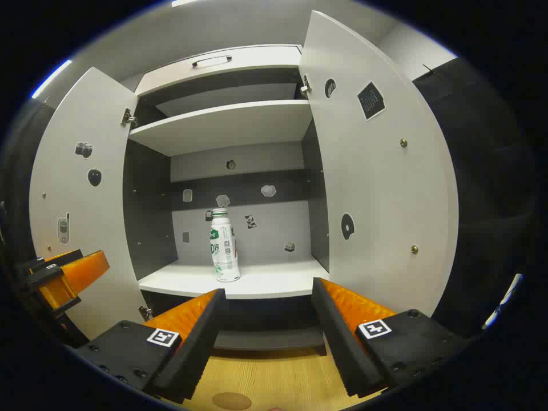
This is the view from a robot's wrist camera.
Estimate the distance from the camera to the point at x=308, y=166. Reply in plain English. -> About 527 mm.
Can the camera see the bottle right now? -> Yes
